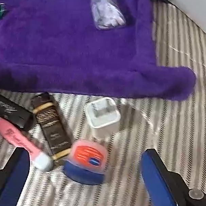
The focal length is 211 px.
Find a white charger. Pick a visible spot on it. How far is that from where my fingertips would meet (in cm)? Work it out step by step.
Where the fingertips would meet: at (87, 155), depth ≈ 12.9 cm
White charger: at (102, 118), depth ≈ 18.1 cm
Forward = object depth - fingertip depth = 18.1 - 12.9 = 5.2 cm
Right of the fingertips ≈ 1.3 cm
Down from the fingertips ≈ -1.8 cm
Distance = √(forward² + right² + down²) = √(5.2² + 1.3² + (-1.8)²) = 5.7 cm
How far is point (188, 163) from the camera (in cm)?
17.3
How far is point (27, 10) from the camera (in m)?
0.320
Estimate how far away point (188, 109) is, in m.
0.201
